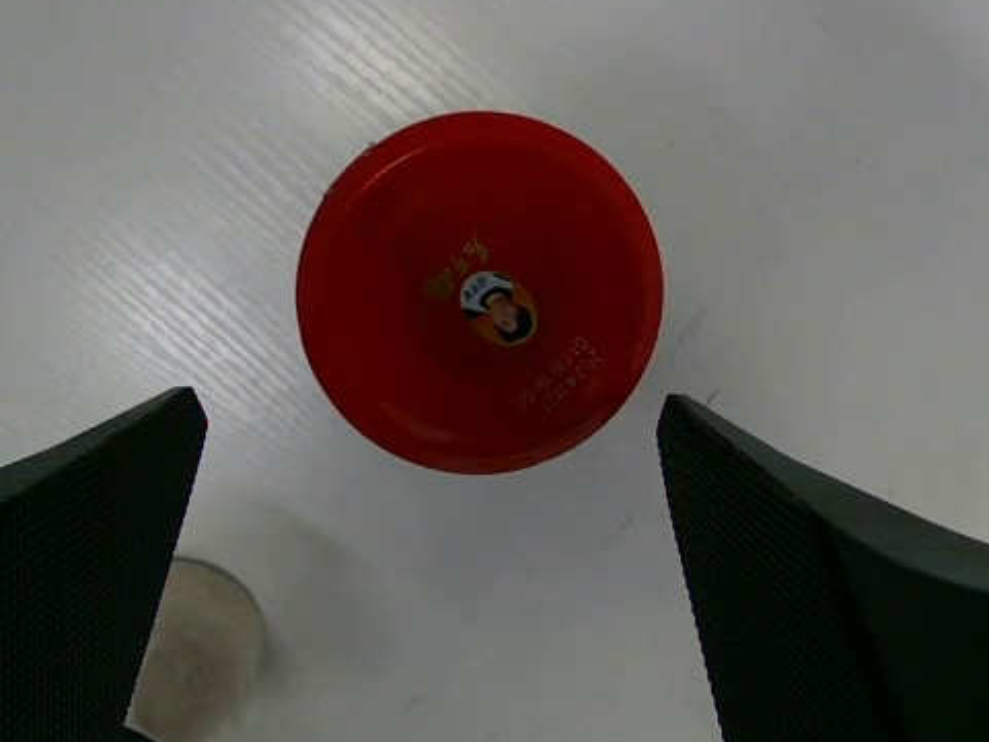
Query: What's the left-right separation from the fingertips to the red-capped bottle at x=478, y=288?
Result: The lateral move that lines the hand up with the red-capped bottle at x=478, y=288 is 1cm to the right.
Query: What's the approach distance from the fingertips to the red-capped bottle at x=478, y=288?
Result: The forward offset of the red-capped bottle at x=478, y=288 from the gripper's fingertips along the gripper's axis is 1cm.
